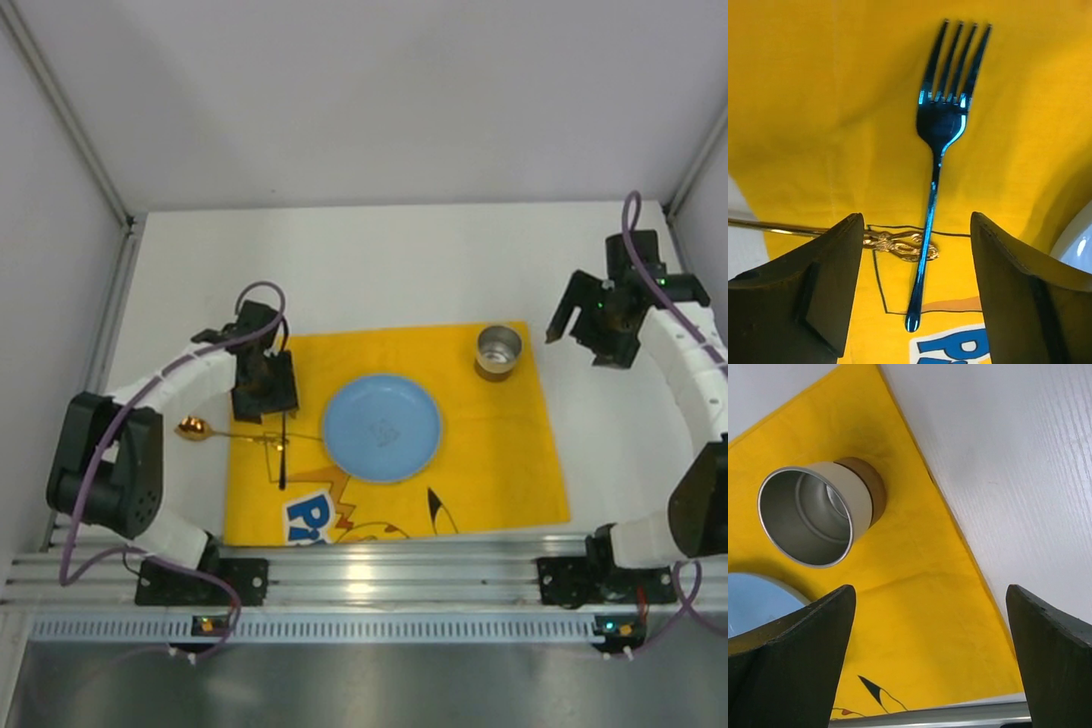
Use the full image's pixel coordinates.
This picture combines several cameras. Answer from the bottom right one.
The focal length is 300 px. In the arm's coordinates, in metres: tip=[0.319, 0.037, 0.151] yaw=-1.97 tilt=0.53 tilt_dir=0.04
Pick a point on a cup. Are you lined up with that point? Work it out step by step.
Cup: pixel (807, 515)
Going straight down, the gripper lands at: (967, 514)
Error right in the image ≈ -0.139 m
Error up in the image ≈ -0.001 m
Image right, in the arm's axes = (cos(yaw), sin(yaw)) = (cos(-1.97), sin(-1.97)) = (-0.389, -0.921)
Image up, in the arm's axes = (-sin(yaw), cos(yaw)) = (0.921, -0.389)
Move = error right · image right + error up · image up = -0.139 · (-0.389, -0.921) + (-0.001) · (0.921, -0.389) = (0.053, 0.128) m
Goal = tip + move = (0.319, 0.037) + (0.053, 0.128) = (0.372, 0.165) m
Length of the move = √(0.053² + 0.128²) = 0.139 m
Lined up (within 0.02 m)? 0.139 ≥ 0.02, so no
